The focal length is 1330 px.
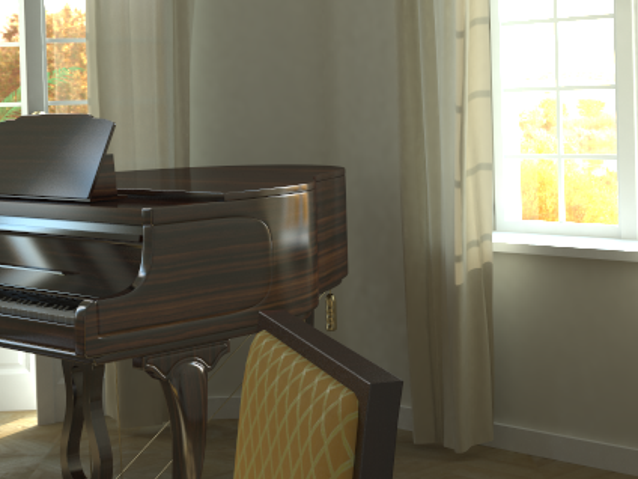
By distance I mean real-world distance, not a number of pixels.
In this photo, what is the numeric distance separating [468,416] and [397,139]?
1161mm

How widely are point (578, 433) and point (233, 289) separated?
5.98 feet

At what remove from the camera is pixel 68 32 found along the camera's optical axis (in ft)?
20.4

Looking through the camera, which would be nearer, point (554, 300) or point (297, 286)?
point (297, 286)

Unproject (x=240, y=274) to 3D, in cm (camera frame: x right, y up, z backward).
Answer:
(-25, -11, -420)

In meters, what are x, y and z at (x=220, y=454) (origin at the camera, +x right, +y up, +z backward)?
(-0.41, -0.89, -5.67)

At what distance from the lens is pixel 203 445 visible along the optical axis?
414 centimetres

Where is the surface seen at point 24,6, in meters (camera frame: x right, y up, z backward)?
(-1.35, 1.06, -6.08)

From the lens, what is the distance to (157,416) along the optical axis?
240 inches

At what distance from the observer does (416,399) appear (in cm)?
559

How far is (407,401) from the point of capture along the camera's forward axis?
5.96 metres

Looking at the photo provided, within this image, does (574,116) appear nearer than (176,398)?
No

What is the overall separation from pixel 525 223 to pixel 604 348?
0.78 meters

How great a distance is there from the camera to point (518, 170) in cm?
579

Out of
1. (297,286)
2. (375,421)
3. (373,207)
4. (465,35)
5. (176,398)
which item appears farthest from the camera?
(373,207)

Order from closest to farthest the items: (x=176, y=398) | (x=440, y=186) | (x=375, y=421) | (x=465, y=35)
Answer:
(x=375, y=421)
(x=176, y=398)
(x=465, y=35)
(x=440, y=186)

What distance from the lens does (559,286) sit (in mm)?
5318

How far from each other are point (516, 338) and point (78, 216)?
2.07m

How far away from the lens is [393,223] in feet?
19.4

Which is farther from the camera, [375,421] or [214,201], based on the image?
[214,201]

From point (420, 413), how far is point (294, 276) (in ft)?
4.69

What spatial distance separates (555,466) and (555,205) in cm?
109

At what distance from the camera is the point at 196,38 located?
6.12m
